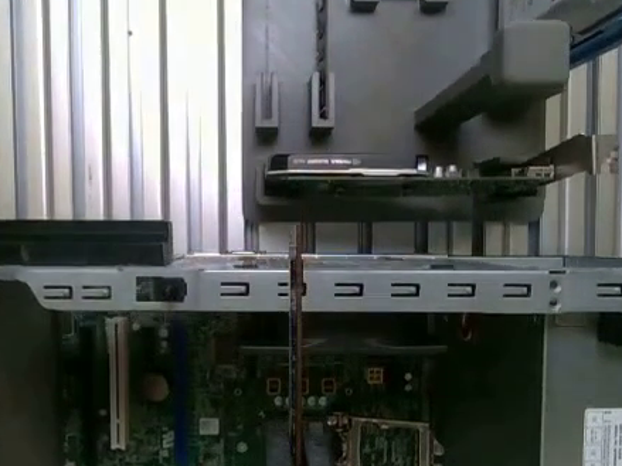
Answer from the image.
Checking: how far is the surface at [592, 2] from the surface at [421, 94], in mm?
117 millimetres

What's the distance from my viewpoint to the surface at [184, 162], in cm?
38.1 centimetres

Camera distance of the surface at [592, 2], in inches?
11.7 inches

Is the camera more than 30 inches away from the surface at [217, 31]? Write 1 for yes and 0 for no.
0

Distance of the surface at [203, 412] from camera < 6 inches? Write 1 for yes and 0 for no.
0

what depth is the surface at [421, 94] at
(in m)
0.392 metres

